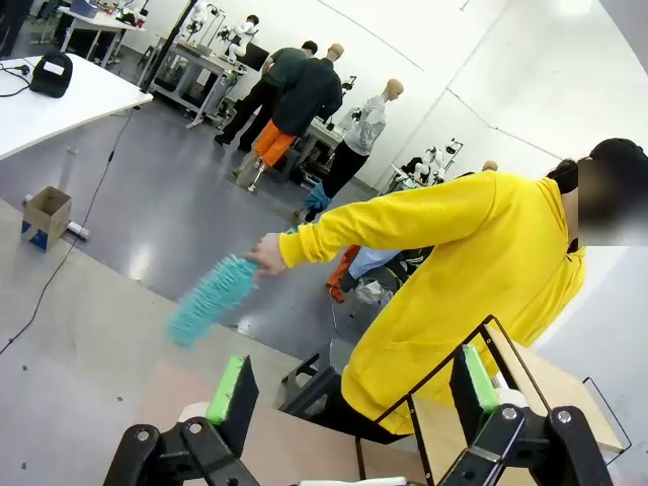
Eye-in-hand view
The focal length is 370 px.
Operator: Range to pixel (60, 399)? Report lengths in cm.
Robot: 104.8
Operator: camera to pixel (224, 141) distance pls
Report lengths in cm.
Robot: 401.0
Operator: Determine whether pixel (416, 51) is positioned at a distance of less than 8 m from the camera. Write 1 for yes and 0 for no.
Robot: 1
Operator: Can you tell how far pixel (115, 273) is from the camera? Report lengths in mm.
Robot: 1725
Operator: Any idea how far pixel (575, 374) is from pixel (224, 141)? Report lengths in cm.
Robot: 409.0
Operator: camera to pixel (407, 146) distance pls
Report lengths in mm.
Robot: 5650
